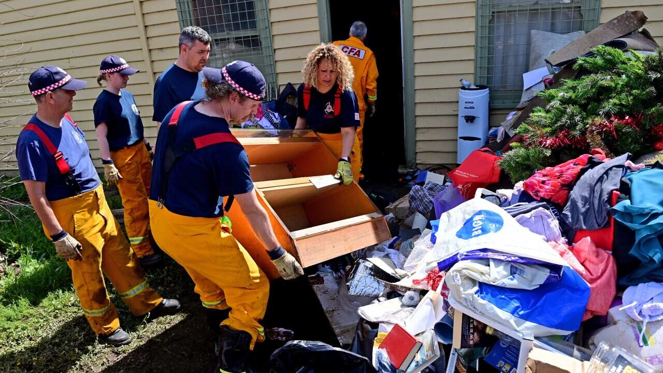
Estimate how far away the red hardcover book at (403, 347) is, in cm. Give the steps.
Endpoints: (414, 336), (392, 366)
Real span ≈ 19.8 cm
Span in the image = √((414 - 392)² + (366 - 336)²) = 37 px
Focal length ≈ 450 px
Depth = focal length · real span / span in the image = 450 · 19.8 / 37 = 240.8 cm
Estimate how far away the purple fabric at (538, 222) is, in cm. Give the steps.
Endpoints: (517, 215), (561, 242)
Real span ≈ 29.9 cm
Span in the image = √((561 - 517)² + (242 - 215)²) = 52 px
Depth = focal length · real span / span in the image = 450 · 29.9 / 52 = 258.8 cm
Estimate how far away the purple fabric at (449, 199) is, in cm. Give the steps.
Endpoints: (435, 216), (463, 196)
Real span ≈ 30.0 cm
Span in the image = √((463 - 435)² + (216 - 196)²) = 34 px
Depth = focal length · real span / span in the image = 450 · 30.0 / 34 = 397.1 cm
